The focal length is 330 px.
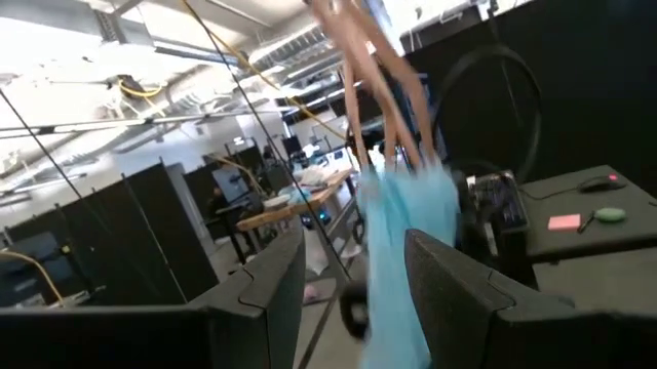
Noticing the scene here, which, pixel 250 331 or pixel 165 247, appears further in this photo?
pixel 165 247

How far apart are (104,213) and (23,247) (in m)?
1.35

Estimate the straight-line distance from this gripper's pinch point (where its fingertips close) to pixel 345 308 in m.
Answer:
0.23

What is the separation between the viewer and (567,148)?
2.15 m

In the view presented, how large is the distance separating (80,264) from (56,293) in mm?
211

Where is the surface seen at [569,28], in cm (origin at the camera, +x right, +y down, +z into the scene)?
(145.7, -97.8, 201.0)

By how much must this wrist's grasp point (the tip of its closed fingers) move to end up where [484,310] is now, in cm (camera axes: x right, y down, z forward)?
(1.9, 0.4, -4.7)

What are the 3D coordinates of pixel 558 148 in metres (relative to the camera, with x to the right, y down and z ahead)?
(1.496, -0.261, 2.162)

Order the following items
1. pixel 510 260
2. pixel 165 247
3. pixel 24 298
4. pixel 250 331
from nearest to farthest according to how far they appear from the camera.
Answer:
pixel 250 331, pixel 510 260, pixel 24 298, pixel 165 247

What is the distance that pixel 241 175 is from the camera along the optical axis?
4088 millimetres

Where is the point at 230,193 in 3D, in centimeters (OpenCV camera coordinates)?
(-123.3, 6.6, 407.6)

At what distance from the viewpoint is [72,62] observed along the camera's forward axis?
3.05m

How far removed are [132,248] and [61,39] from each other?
1.94m

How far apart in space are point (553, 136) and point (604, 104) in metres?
0.32

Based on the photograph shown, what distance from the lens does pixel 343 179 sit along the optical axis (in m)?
3.08

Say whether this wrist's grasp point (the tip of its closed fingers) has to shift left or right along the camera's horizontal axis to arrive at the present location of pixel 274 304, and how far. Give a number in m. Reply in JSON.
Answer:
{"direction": "left", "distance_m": 0.021}

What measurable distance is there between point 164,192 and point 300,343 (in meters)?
1.91

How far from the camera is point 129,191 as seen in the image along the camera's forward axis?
3.27 m

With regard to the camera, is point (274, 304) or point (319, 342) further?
point (319, 342)

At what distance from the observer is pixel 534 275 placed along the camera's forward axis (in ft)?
3.03

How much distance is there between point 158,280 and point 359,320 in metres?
3.60

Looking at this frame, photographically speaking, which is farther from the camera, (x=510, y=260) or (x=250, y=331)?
(x=510, y=260)

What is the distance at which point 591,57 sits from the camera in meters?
2.00

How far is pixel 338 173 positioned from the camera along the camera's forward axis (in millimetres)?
3143

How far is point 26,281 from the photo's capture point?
2002 mm

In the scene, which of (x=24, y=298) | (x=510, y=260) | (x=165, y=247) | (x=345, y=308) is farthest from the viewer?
(x=165, y=247)

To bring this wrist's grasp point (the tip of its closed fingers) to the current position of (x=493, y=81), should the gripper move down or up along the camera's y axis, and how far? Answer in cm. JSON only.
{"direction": "up", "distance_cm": 73.1}
